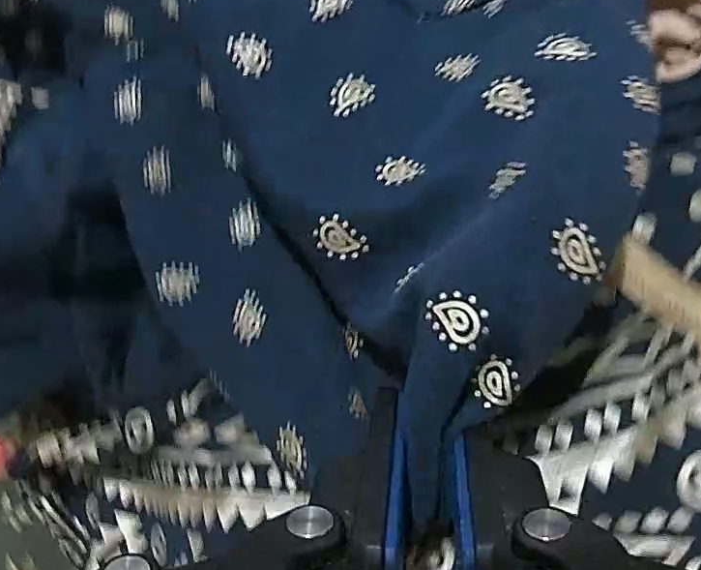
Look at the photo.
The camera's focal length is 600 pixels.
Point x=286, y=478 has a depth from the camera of 15.2 cm.
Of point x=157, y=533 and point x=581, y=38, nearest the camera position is point x=581, y=38.
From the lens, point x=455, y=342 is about 10.4 cm away.
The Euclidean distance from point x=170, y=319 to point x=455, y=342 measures 8.0 cm.
